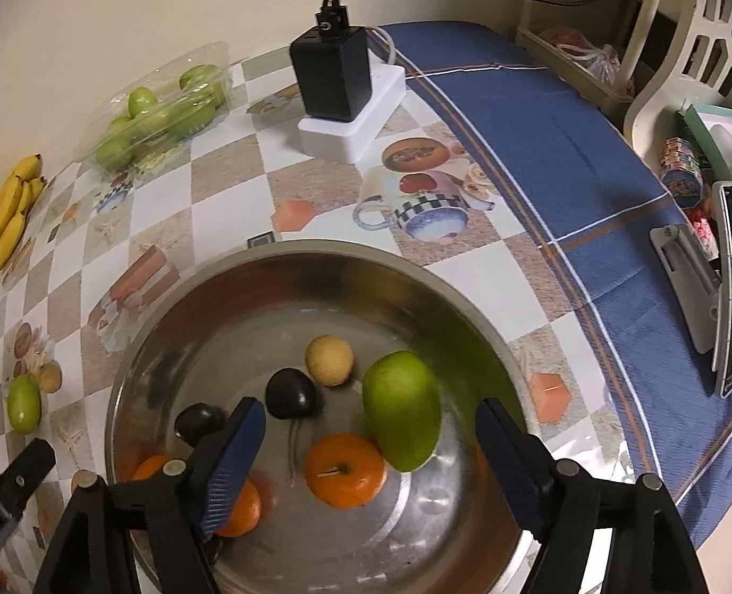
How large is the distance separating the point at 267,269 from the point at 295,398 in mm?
70

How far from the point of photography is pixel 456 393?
0.156 metres

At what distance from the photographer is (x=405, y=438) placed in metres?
0.127

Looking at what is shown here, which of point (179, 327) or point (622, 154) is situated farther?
point (622, 154)

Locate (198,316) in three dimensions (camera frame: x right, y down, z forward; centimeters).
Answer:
(-9.6, 1.0, 16.8)

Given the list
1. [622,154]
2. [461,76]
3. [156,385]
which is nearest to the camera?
[156,385]

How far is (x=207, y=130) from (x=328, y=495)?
0.323 meters

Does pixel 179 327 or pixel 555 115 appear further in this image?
pixel 555 115

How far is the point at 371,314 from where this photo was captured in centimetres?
17.5

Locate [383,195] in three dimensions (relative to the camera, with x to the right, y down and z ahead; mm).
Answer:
(12, -69, 214)

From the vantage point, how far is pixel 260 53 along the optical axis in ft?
1.068

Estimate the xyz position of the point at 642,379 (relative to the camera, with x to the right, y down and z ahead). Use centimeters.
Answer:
(18.0, 5.0, 15.0)

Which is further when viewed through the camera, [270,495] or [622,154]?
[622,154]

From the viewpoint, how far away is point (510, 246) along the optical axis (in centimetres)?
19.3

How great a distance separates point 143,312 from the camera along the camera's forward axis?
195mm

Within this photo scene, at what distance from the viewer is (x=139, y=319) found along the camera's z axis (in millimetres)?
193

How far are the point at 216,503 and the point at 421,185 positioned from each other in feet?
0.702

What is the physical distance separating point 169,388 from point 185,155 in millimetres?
216

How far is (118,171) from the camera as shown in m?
0.266

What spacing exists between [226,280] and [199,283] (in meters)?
0.016

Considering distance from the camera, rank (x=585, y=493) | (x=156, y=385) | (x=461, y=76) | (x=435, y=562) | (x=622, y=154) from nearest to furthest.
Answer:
(x=585, y=493)
(x=435, y=562)
(x=156, y=385)
(x=622, y=154)
(x=461, y=76)

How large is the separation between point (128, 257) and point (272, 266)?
0.152 meters

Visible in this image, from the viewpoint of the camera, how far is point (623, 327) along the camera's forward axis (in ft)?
0.542
